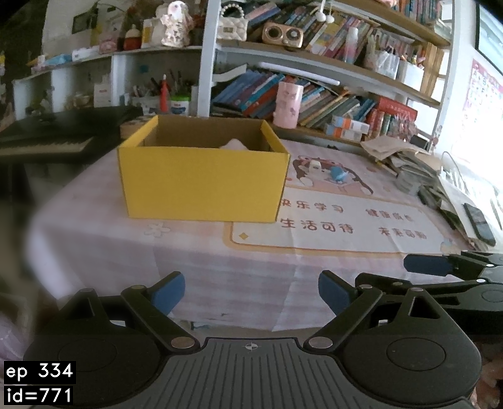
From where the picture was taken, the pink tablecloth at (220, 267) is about 319 mm away.
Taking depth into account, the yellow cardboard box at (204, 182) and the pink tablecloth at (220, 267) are 120 mm apart.
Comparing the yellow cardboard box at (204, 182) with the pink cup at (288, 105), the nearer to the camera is the yellow cardboard box.
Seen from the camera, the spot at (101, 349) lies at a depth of 49 mm.
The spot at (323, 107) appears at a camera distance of 808 mm.
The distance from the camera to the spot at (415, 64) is 583 mm.
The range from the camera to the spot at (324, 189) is 515 mm.
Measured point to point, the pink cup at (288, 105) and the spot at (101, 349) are 828 mm apart.
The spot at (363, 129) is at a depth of 801 mm.
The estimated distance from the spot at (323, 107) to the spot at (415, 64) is 440 mm.
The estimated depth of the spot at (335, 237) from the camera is 373 mm.
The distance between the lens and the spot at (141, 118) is 705 mm.
